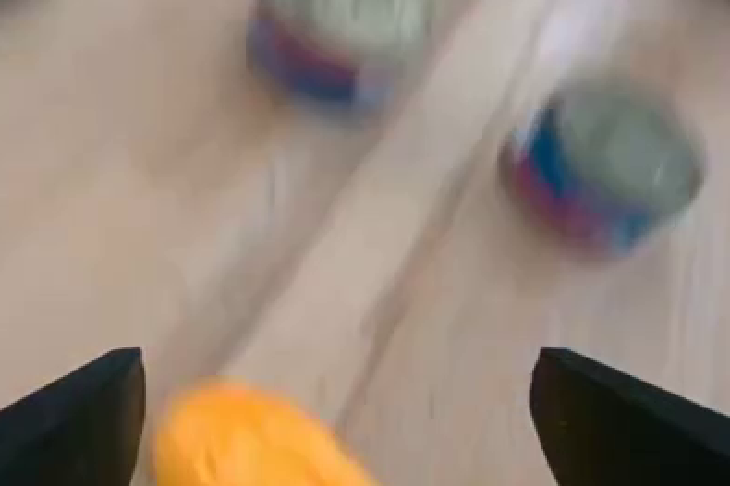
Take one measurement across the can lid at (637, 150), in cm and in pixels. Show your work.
Real span ≈ 7.6 cm
Endpoints: (557, 103), (700, 188)
Span in the image = √((700 − 557)² + (188 − 103)²) = 166 px
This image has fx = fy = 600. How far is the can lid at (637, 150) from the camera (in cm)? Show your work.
Depth = focal length × real span / span in the image = 600 × 7.6 / 166 = 27.5 cm
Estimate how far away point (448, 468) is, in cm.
22.0
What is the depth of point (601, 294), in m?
0.284
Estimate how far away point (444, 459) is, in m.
0.222
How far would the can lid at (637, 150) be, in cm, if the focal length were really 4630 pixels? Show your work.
Depth = focal length × real span / span in the image = 4630 × 7.6 / 166 = 212.0 cm
